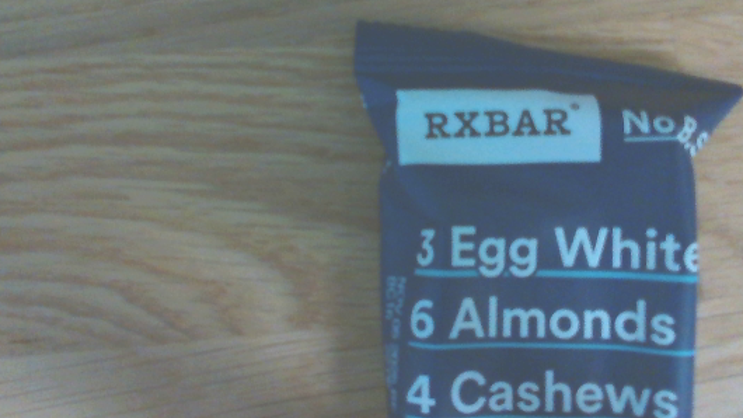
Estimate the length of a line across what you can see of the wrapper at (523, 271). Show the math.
Actual span ≈ 5.1 cm
Endpoints: (382, 257), (697, 289)
Apparent span = √((697 - 382)² + (289 - 257)²) = 317 px
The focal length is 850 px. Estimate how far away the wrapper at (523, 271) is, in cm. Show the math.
Depth = focal length · actual span / apparent span = 850 · 5.1 / 317 = 13.7 cm
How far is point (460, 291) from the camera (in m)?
0.139
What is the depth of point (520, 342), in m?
0.139
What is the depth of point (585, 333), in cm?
13.9
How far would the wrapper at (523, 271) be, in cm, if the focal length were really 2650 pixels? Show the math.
Depth = focal length · actual span / apparent span = 2650 · 5.1 / 317 = 42.6 cm
